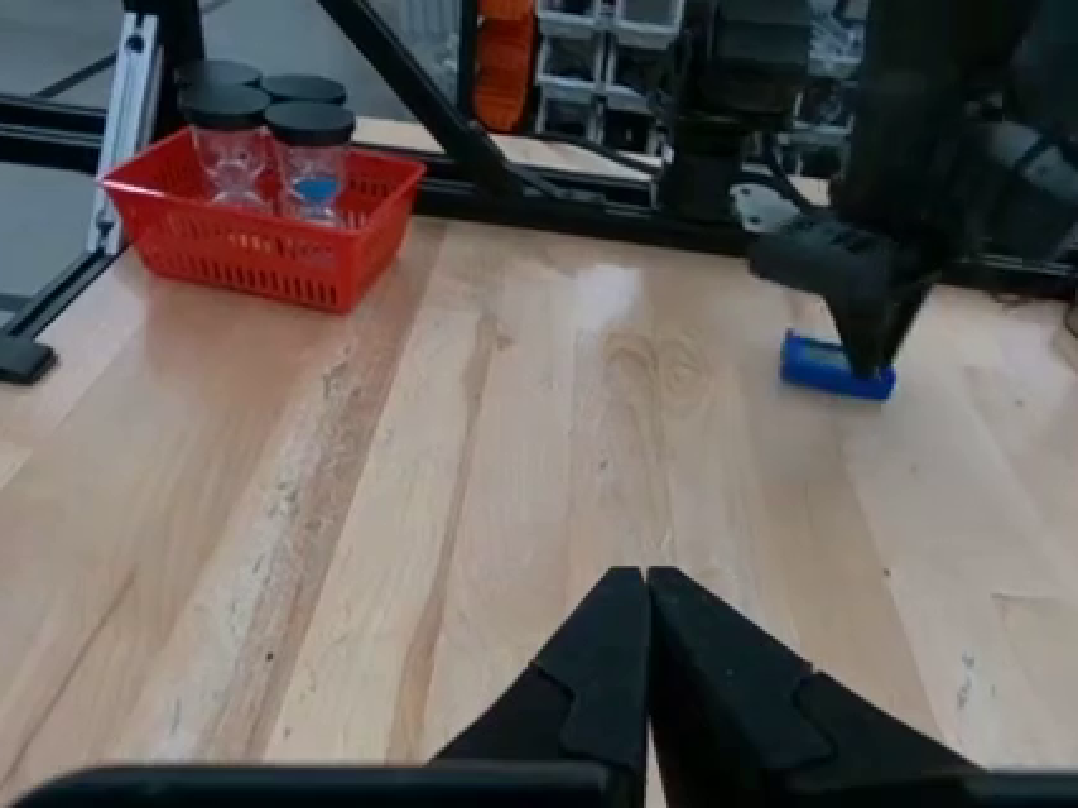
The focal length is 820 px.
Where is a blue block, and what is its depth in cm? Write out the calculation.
Position in the image: (814, 357)
Opposite edges: (782, 354), (893, 389)
Size in the image = √((893 − 782)² + (389 − 354)²) = 116 px
Physical size ≈ 6.5 cm
Distance = focal length × physical size ÷ size in the image = 820 × 6.5 ÷ 116 = 45.9 cm
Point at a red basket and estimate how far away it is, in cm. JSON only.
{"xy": [301, 263], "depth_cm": 45.0}
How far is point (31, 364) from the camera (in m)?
0.389
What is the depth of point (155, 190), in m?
0.476
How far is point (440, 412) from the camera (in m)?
0.410
